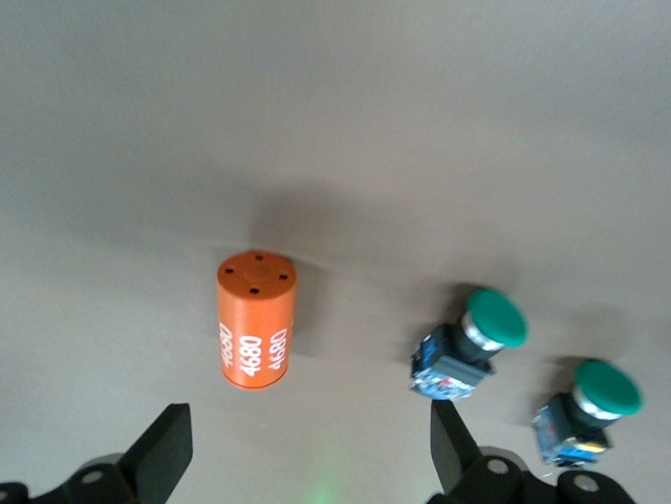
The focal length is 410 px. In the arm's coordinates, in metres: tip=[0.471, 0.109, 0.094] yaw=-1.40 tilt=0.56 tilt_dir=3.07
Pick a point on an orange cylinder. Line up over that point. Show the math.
Orange cylinder: pixel (255, 320)
Spot straight below the gripper: (345, 260)
Error right in the image ≈ -0.046 m
Error up in the image ≈ -0.017 m
Image right, in the arm's axes = (cos(yaw), sin(yaw)) = (cos(-1.40), sin(-1.40)) = (0.170, -0.985)
Image up, in the arm's axes = (-sin(yaw), cos(yaw)) = (0.985, 0.170)
Move = error right × image right + error up × image up = -0.046 × (0.170, -0.985) + (-0.017) × (0.985, 0.170) = (-0.025, 0.042) m
Target = tip + move = (0.471, 0.109) + (-0.025, 0.042) = (0.446, 0.151) m
Length of the move = √((-0.025)² + 0.042²) = 0.049 m
Already lined up (within 0.02 m)? 0.049 ≥ 0.02, so no
